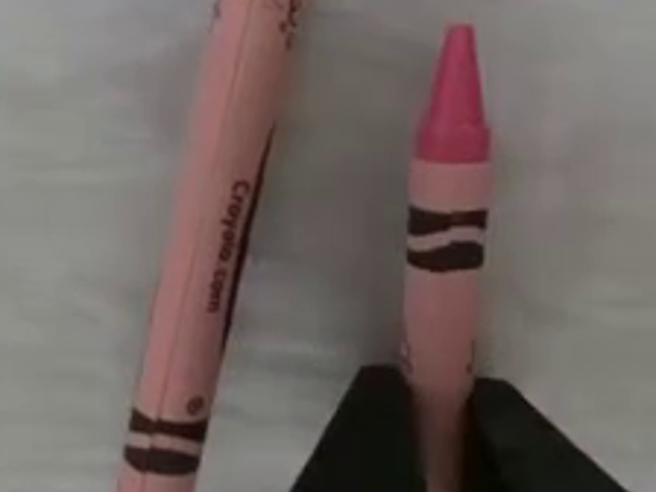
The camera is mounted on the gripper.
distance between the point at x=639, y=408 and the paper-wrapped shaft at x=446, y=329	2.7 centimeters
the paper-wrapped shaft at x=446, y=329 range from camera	9.5 centimeters
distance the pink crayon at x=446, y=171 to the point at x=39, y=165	4.0 centimeters
